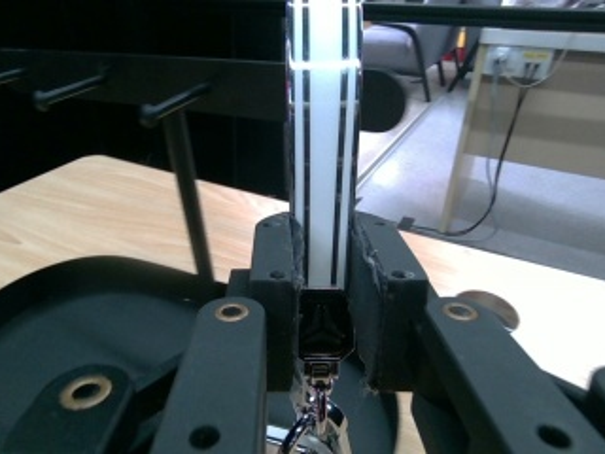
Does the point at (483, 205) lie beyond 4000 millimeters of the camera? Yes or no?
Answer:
No.
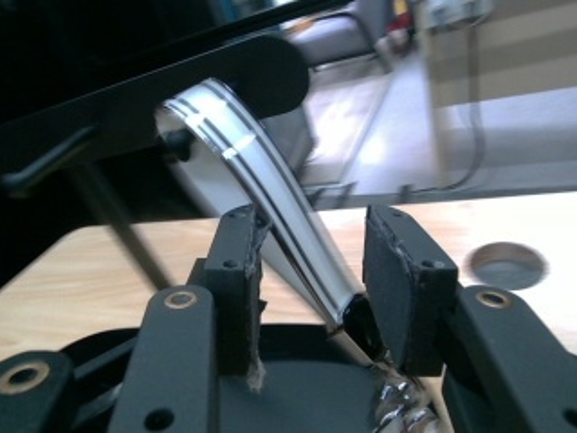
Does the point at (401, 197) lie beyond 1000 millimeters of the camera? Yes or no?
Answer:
Yes.
